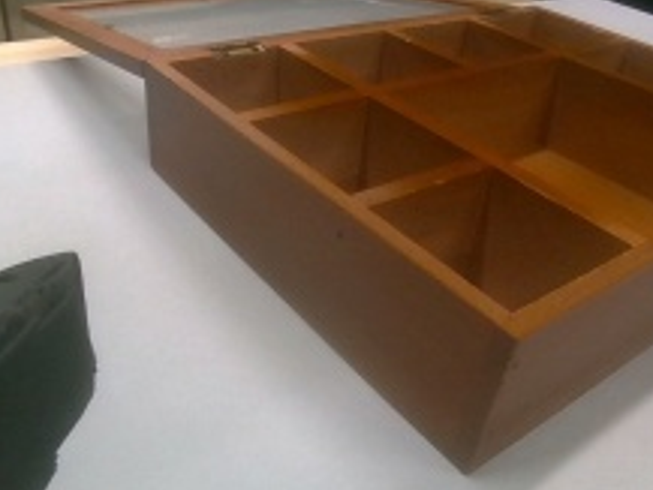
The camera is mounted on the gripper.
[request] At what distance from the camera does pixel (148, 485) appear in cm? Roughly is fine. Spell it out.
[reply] seventeen centimetres
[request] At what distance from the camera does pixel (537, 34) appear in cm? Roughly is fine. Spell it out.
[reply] forty centimetres
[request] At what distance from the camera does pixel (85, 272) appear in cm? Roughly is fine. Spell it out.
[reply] twenty-three centimetres
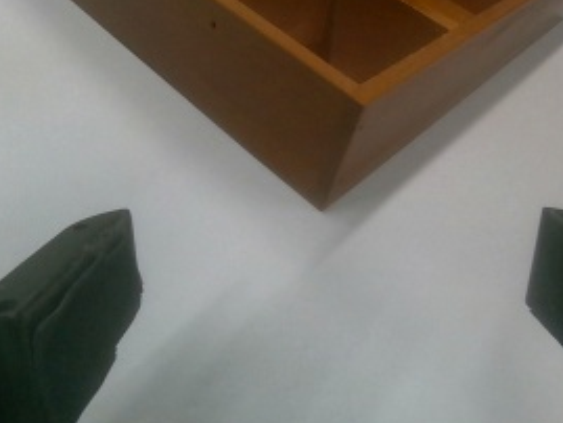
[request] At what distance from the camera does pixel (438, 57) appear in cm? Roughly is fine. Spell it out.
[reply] fifteen centimetres
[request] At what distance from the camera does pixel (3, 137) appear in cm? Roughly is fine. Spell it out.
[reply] sixteen centimetres
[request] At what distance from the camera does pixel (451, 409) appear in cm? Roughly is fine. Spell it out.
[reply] thirteen centimetres
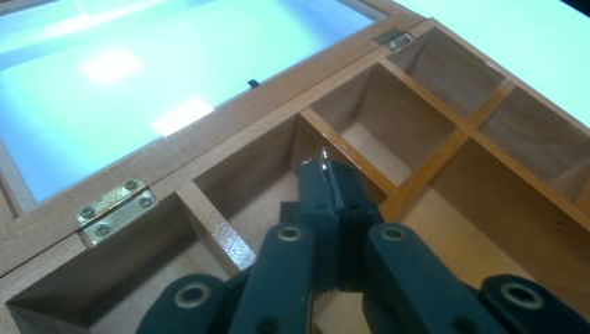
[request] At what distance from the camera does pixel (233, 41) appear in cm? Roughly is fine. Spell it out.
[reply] twenty-three centimetres
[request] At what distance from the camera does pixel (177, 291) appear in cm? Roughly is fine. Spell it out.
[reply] six centimetres
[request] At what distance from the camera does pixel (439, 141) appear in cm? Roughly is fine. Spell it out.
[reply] seventeen centimetres
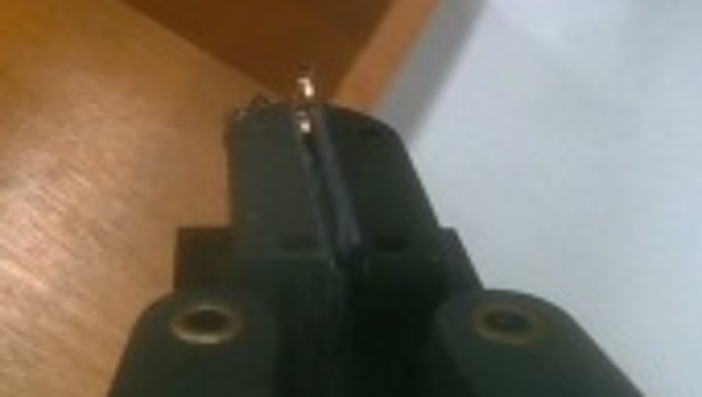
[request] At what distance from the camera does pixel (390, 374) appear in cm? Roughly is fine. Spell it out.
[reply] eight centimetres
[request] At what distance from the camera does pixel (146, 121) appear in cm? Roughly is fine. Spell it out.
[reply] twenty centimetres
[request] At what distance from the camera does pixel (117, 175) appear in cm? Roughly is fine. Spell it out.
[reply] nineteen centimetres
